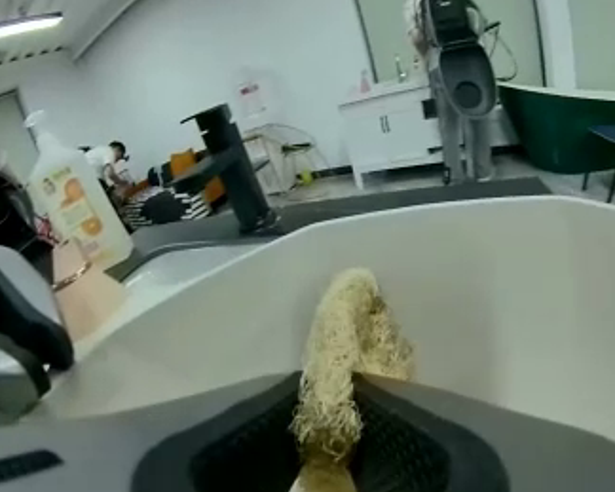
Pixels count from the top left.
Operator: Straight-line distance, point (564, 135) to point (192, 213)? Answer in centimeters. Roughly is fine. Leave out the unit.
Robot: 347
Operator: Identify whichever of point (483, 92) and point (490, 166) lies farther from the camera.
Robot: point (490, 166)
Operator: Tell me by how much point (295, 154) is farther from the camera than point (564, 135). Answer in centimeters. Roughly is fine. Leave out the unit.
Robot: 144
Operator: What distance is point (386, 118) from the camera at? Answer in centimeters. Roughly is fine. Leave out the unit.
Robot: 208
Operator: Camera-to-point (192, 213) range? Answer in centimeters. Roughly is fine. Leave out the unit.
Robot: 305
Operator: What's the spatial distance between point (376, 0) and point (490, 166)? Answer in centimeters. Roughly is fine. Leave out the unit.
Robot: 177
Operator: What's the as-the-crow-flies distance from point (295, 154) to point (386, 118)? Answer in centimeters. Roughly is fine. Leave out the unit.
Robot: 113
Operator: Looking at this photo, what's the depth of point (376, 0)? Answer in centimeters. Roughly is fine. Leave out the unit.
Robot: 201
